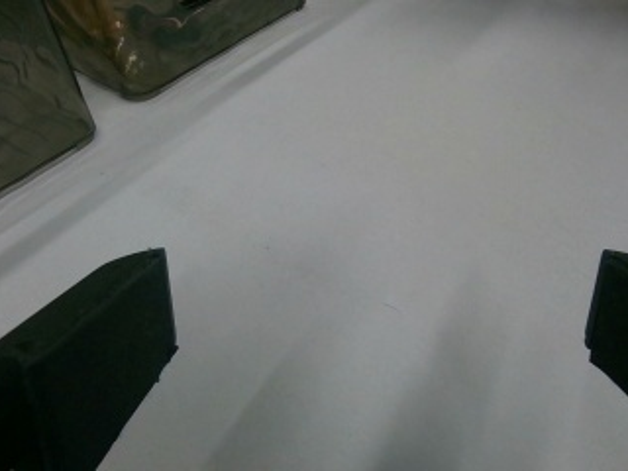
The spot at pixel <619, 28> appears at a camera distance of 303 mm.
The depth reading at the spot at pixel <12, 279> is 147 mm.
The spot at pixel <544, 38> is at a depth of 285 mm.
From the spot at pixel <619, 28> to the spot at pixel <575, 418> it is 315 mm.
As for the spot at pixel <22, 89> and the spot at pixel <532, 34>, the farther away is the spot at pixel <532, 34>.
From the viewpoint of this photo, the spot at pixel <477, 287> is 154 mm away.
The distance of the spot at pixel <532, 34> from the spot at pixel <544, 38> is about 8 mm.
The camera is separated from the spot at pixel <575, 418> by 125 mm.
